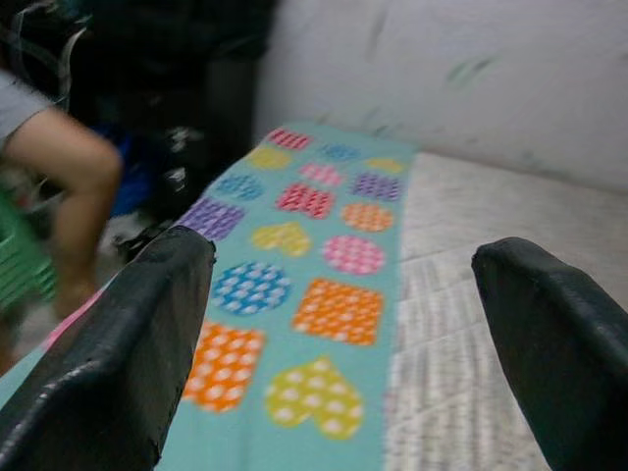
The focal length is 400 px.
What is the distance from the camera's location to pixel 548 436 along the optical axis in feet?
0.246

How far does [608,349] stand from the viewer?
0.199 feet

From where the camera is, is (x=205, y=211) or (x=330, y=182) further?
(x=330, y=182)

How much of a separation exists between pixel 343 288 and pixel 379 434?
27.3cm

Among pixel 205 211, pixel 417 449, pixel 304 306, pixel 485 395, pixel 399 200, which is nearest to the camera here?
pixel 417 449

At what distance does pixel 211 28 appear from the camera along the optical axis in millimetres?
1024

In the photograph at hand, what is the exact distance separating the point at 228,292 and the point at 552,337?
641 mm

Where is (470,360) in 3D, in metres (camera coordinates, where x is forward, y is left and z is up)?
(0.622, -0.241, -0.202)

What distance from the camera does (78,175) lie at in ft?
2.892

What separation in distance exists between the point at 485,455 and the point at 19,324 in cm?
111.4

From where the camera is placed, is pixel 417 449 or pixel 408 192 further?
pixel 408 192

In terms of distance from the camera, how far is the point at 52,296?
1.086 metres

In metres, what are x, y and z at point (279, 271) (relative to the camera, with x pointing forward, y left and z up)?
(0.744, 0.067, -0.076)

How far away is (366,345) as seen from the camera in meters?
0.619

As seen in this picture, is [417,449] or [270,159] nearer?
[417,449]

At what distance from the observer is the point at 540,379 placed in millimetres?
76

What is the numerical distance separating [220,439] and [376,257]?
470 millimetres

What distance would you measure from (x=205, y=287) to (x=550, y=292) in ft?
0.239

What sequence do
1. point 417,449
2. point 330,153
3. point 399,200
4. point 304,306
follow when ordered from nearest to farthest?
point 417,449
point 304,306
point 399,200
point 330,153

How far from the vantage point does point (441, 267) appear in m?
0.826

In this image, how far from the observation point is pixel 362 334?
63.8cm

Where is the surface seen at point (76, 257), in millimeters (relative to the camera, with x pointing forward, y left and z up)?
(968, 579, -65)

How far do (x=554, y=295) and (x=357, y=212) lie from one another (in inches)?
35.32
